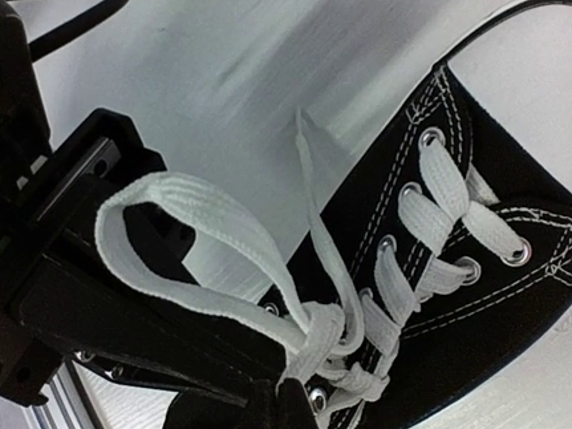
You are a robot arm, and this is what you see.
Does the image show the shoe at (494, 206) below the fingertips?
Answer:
no
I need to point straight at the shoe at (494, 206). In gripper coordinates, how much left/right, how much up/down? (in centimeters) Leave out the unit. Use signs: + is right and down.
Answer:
[5.7, -2.6]
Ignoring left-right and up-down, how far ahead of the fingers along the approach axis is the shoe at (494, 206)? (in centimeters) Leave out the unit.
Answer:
3.7
